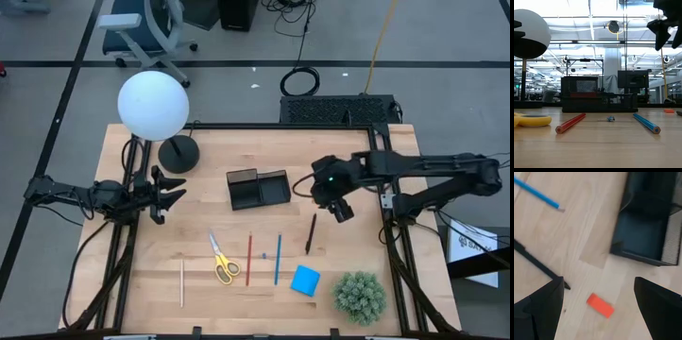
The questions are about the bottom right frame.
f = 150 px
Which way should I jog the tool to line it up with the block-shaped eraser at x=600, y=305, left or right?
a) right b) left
a) right
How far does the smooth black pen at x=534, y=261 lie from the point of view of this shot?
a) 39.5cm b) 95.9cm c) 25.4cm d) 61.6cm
c) 25.4cm
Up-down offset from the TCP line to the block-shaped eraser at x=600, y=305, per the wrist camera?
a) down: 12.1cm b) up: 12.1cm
a) down: 12.1cm
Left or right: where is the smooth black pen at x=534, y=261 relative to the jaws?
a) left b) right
a) left
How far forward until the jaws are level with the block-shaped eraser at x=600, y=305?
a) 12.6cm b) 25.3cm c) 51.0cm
a) 12.6cm
